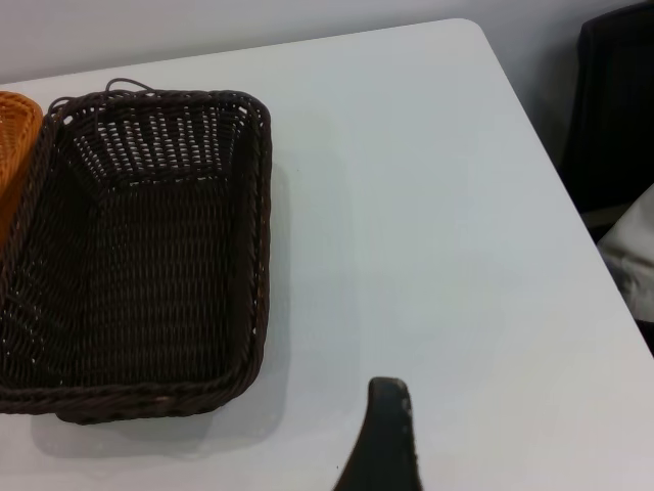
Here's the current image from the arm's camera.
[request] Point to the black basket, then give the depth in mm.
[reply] (143, 257), 581 millimeters
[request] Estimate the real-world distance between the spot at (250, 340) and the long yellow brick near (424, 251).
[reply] I don't see any long yellow brick in this image.
